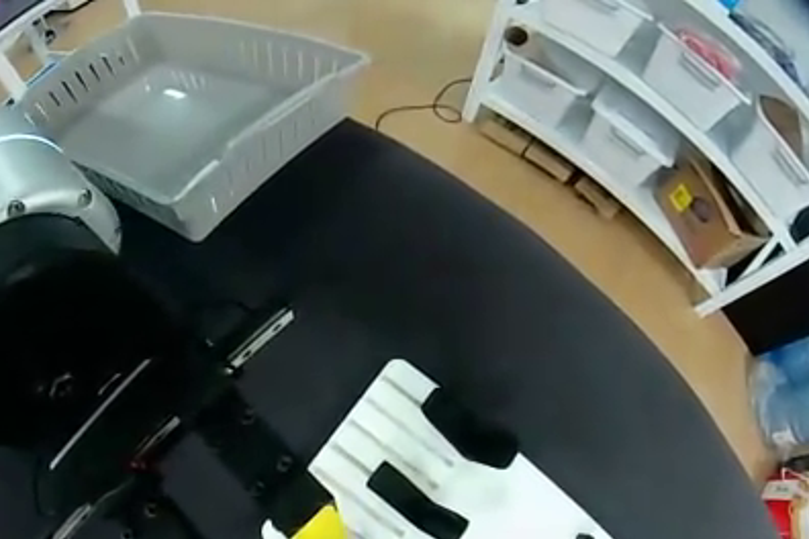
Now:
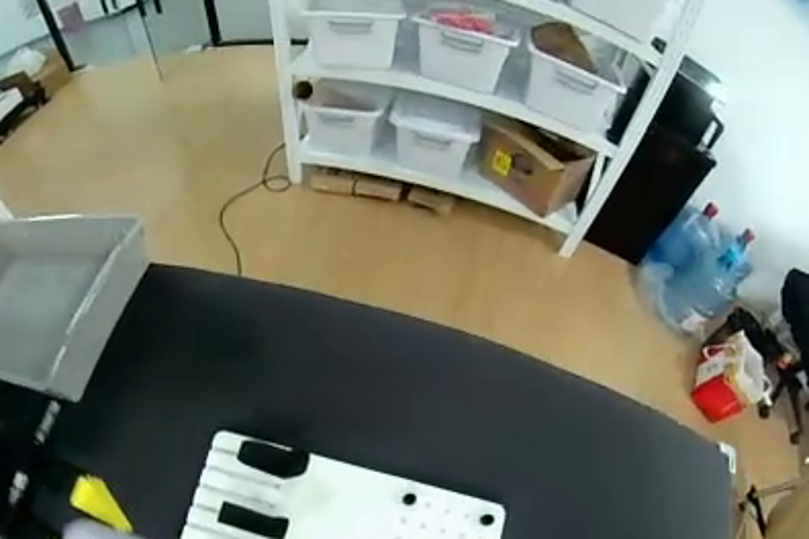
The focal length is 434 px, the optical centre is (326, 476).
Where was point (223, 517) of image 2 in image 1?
[374, 482]
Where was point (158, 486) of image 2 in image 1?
[292, 402]
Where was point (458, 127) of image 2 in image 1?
[655, 144]
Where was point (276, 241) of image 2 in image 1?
hidden
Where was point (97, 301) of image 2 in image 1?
[281, 126]
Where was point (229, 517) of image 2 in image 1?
[382, 485]
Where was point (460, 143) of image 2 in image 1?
[651, 160]
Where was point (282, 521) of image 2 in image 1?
[457, 519]
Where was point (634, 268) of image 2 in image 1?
[752, 358]
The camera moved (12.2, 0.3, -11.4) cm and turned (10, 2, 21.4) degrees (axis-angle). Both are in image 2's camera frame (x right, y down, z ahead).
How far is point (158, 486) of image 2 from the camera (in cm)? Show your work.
Match in image 1: (292, 402)
Lens distortion: too large to triangulate
Depth ~ 41.8 cm
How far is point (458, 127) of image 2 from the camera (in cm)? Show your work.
Match in image 1: (655, 144)
Lens distortion: too large to triangulate
Depth ~ 104.4 cm
